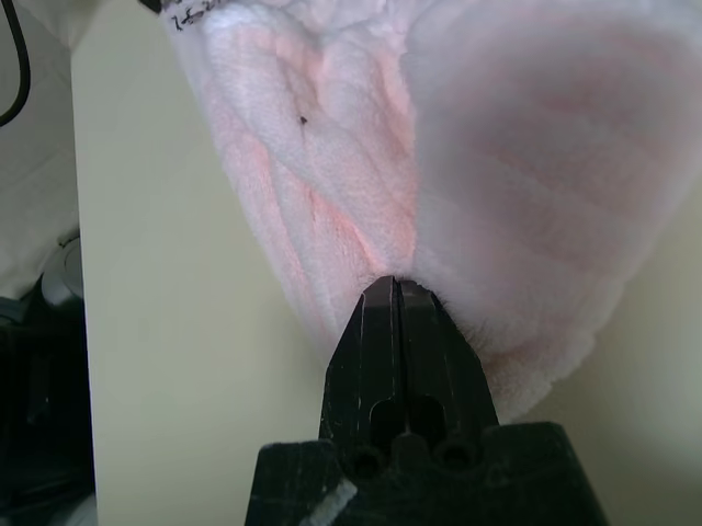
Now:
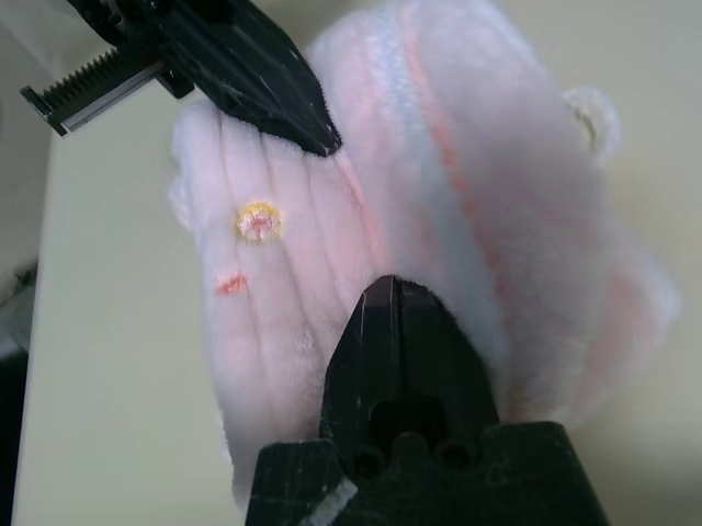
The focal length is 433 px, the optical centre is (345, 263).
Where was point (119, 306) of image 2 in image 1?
[160, 217]
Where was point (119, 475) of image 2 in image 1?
[178, 355]
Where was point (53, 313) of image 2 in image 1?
[103, 231]
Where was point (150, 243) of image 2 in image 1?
[181, 159]
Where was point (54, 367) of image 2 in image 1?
[111, 275]
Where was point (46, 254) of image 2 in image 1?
[89, 181]
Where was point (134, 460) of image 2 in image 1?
[190, 342]
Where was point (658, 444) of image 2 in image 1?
[670, 280]
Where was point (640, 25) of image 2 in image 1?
out of view
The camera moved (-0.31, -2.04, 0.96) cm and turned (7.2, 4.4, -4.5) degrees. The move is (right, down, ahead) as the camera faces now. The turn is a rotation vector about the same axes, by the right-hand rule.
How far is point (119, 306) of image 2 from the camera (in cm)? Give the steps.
In image 1: (160, 217)
Lens distortion: small
Without the rotation = (160, 217) rotated by (-7.2, -4.4, 4.5) degrees = (123, 255)
Parallax in y = 255 - 306 = -51 px
Pixels from centre = 255 - 263 = -8 px
Depth = (focal length × move down - pixels from centre × move ahead) / parallax = (433 × (-2.04) - (-8) × 0.96) / (-51) = (-883.32 - (-7.68)) / (-51) = -875.64 / (-51) = 17.2 cm
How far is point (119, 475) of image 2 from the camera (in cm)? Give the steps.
In image 1: (178, 355)
Lens distortion: small
Without the rotation = (178, 355) rotated by (-7.2, -4.4, 4.5) degrees = (122, 402)
Parallax in y = 402 - 475 = -73 px
Pixels from centre = 402 - 263 = 139 px
Depth = (focal length × move down - pixels from centre × move ahead) / parallax = (433 × (-2.04) - 139 × 0.96) / (-73) = (-883.32 - 133.44) / (-73) = -1016.76 / (-73) = 13.9 cm
